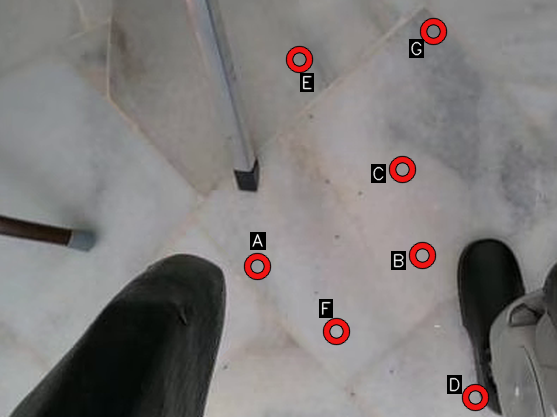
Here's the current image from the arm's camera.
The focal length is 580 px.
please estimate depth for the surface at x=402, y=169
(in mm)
634
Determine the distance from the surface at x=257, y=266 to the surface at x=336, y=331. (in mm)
117
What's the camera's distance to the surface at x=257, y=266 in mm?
666
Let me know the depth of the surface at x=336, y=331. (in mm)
645
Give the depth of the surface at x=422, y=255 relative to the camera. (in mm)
627
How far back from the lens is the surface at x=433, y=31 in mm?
629
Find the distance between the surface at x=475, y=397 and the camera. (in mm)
610
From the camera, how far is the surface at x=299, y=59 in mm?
660
